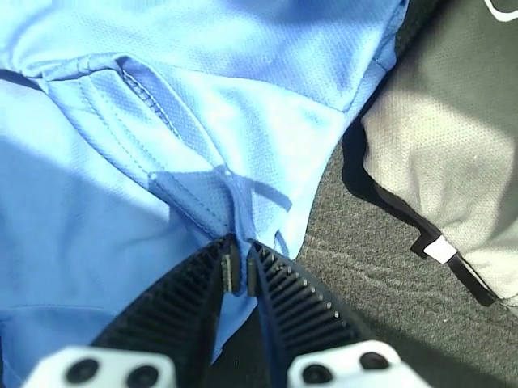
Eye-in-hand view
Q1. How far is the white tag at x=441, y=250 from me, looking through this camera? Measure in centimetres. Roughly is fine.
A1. Maybe 20 centimetres.

